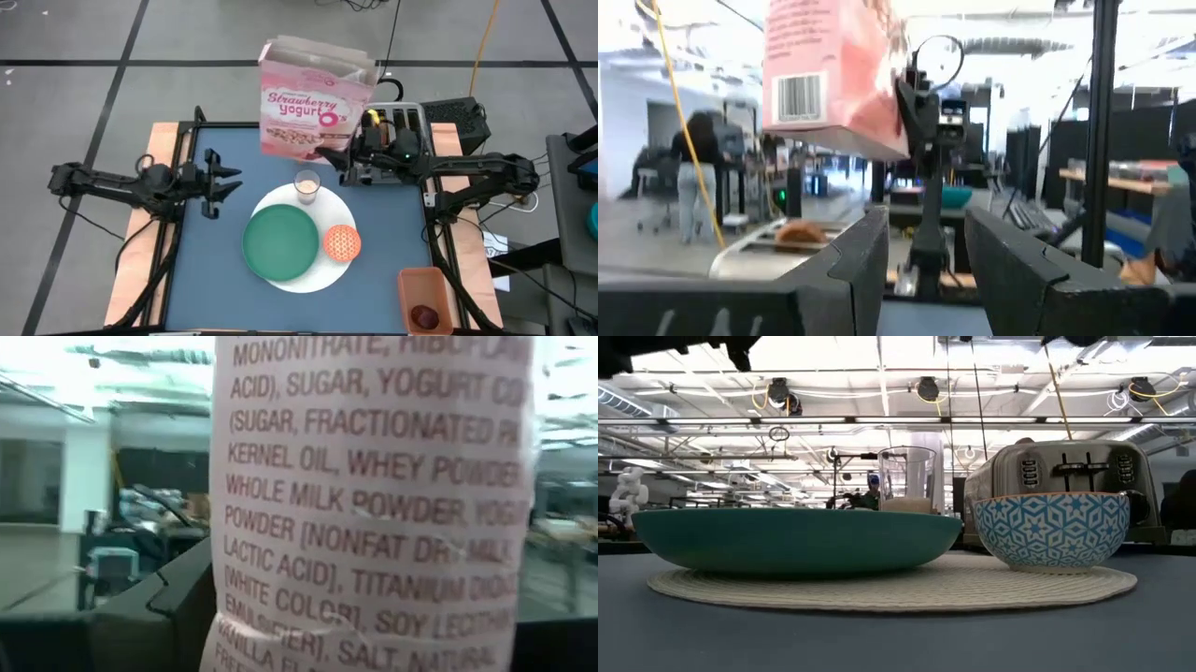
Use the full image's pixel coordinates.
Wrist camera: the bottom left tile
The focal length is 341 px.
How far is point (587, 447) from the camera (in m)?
4.93
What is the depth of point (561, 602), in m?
3.12
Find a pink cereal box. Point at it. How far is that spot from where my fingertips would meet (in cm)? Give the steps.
Where the fingertips would meet: at (296, 541), depth ≈ 10.9 cm
Pink cereal box: at (374, 482), depth ≈ 5.3 cm
Forward = object depth − fingertip depth = 5.3 − 10.9 = -5.6 cm
Right of the fingertips ≈ 0.7 cm
Down from the fingertips ≈ -1.9 cm
Total distance = √(forward² + right² + down²) = √((-5.6)² + 0.7² + (-1.9)²) = 6.0 cm
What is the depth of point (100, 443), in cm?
478.7
